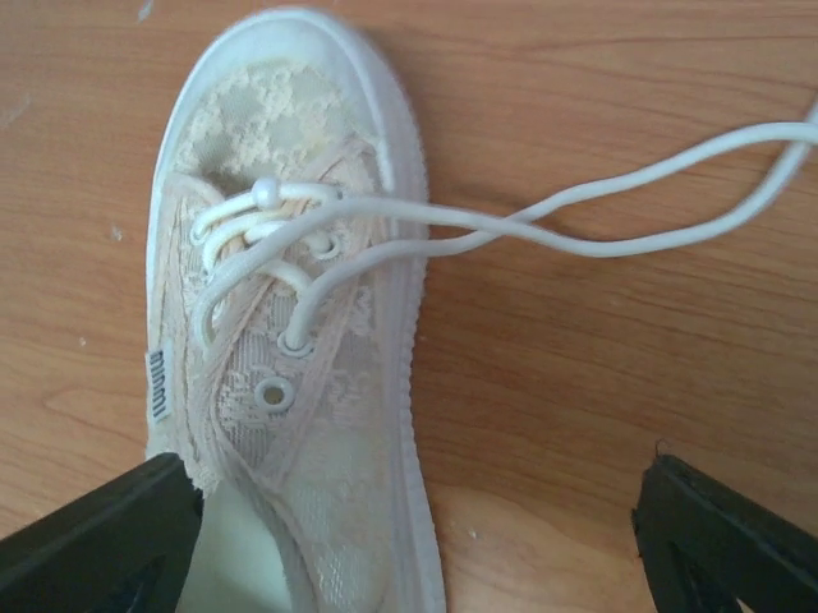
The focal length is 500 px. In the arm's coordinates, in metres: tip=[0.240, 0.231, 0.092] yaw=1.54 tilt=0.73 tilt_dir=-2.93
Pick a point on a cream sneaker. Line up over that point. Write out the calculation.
Cream sneaker: pixel (290, 121)
Going straight down, the gripper lands at: (465, 462)
Gap right in the image ≈ -0.048 m
Gap up in the image ≈ 0.106 m
Image right, in the arm's axes = (cos(yaw), sin(yaw)) = (cos(1.54), sin(1.54)) = (0.031, 1.000)
Image up, in the arm's axes = (-sin(yaw), cos(yaw)) = (-1.000, 0.031)
Move = gap right * image right + gap up * image up = -0.048 * (0.031, 1.000) + 0.106 * (-1.000, 0.031) = (-0.107, -0.045) m
Goal = tip + move = (0.240, 0.231) + (-0.107, -0.045) = (0.133, 0.186) m
Length of the move = sqrt((-0.107)^2 + (-0.045)^2) = 0.116 m
Lined up before the move (within 0.02 m)? 0.116 >= 0.02, so no
